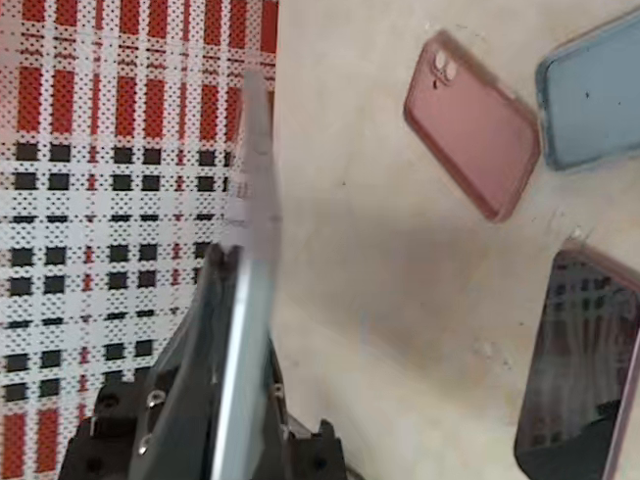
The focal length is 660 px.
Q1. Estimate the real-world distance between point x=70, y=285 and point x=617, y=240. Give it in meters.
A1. 0.637 m

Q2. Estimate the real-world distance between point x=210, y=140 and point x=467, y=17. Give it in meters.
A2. 0.456 m

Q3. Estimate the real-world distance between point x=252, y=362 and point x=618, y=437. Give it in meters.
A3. 0.302 m

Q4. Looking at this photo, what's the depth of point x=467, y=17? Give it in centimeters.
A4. 48.6 cm

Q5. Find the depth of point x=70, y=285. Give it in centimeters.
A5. 81.4 cm

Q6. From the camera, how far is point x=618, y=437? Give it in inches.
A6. 14.8 in

